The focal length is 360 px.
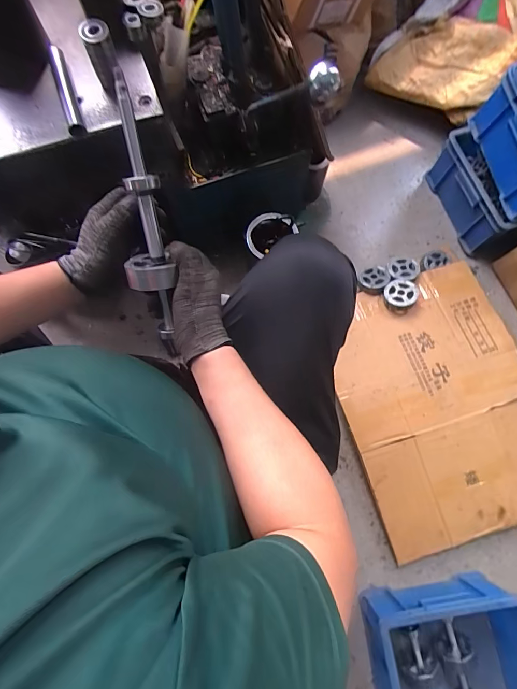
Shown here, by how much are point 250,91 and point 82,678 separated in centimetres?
78.2

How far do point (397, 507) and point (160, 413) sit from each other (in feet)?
2.25

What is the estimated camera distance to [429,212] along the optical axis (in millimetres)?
1036

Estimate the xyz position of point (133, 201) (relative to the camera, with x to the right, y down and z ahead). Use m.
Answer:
(-0.163, -0.188, 0.466)

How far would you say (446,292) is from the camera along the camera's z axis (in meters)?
0.92

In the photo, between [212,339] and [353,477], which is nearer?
[212,339]

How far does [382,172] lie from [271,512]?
107.3 cm

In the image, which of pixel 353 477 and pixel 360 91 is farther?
pixel 360 91

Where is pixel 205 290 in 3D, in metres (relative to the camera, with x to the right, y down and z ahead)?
(-0.059, -0.059, 0.394)

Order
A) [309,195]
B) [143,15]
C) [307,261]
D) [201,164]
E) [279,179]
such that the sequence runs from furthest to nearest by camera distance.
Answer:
[309,195], [279,179], [201,164], [143,15], [307,261]

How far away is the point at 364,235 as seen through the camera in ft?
3.29

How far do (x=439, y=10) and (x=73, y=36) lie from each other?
1.03m

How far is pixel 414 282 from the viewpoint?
2.949ft

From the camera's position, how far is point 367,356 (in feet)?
2.83

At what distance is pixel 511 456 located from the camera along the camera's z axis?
82.1 cm

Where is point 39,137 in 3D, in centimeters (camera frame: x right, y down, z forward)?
(-33.3, -31.4, 54.1)

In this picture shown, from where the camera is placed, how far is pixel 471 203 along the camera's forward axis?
92.2 centimetres

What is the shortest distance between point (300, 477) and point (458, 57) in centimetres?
127.1

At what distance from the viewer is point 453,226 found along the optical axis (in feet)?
3.35

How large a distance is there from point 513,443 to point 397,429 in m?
0.28

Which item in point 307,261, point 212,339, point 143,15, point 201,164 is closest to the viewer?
point 212,339

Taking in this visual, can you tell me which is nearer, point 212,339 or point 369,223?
point 212,339

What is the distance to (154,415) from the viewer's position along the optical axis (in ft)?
1.11
